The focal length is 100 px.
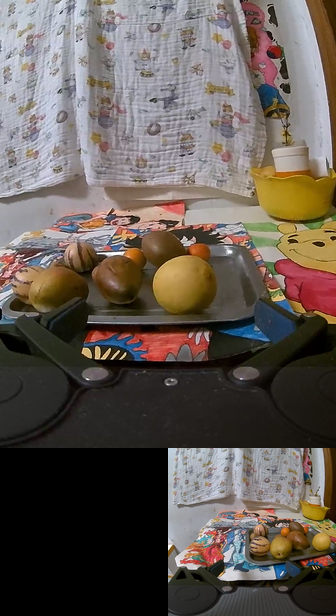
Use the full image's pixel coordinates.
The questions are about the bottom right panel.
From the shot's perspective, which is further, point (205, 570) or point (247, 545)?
point (247, 545)

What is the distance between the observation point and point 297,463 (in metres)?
0.465

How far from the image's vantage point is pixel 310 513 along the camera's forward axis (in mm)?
504

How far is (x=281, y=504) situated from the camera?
0.629m

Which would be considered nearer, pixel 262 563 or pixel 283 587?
pixel 283 587

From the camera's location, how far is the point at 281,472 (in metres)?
0.517

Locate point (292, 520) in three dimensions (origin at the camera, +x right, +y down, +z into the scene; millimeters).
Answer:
(223, -65, 501)

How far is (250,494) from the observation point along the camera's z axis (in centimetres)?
54.9

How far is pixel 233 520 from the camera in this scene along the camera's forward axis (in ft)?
1.644

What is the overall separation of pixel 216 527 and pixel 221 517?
0.501 ft

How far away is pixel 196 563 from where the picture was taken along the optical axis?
0.632 feet

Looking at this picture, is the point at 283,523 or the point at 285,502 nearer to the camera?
the point at 283,523

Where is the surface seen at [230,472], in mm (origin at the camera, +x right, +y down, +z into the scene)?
(-137, -378, 507)

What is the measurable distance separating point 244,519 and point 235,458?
0.391 m

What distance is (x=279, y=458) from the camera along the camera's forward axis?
47.2 centimetres

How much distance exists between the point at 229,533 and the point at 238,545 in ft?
0.260

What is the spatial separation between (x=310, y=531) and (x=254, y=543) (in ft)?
0.974
